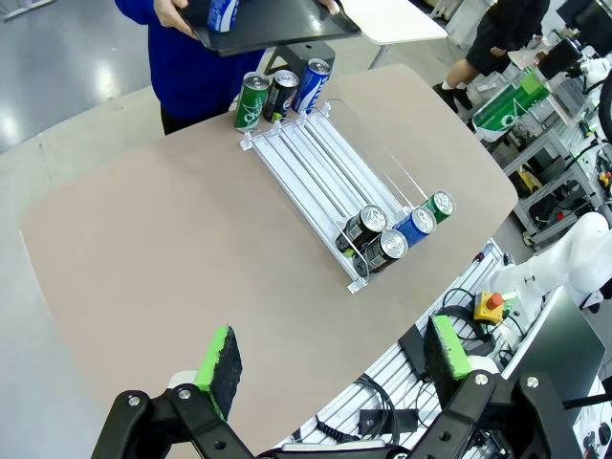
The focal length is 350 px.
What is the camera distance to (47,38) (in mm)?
1679

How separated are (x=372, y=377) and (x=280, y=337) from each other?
29.6 cm

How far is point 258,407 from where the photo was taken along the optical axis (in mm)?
505

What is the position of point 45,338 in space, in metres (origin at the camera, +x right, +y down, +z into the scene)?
(-1.073, 0.428, 1.093)

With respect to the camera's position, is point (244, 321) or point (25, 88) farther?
point (25, 88)

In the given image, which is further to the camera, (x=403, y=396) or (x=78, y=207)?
(x=403, y=396)

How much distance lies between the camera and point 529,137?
8.553 feet

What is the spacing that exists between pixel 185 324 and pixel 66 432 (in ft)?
3.533

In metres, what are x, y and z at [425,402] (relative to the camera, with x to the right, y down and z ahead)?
(0.289, 0.407, 0.738)

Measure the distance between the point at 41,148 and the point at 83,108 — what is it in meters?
0.339

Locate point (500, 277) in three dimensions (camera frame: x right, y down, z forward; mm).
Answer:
(582, 131, 918)

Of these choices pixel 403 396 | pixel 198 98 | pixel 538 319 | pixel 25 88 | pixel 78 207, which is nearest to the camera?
pixel 78 207

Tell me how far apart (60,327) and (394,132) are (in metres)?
0.865

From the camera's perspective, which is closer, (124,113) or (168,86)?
(168,86)

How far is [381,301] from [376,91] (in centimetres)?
60.4

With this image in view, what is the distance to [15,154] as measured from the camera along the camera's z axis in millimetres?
1322

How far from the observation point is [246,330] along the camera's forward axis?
1.811ft

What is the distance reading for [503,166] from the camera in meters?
2.415

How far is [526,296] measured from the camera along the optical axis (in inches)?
32.47

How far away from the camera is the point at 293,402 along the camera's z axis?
1.723 feet

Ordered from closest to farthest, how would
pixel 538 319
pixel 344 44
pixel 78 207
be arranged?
pixel 78 207
pixel 538 319
pixel 344 44

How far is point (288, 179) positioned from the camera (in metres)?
0.689

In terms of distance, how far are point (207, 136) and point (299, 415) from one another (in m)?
0.562
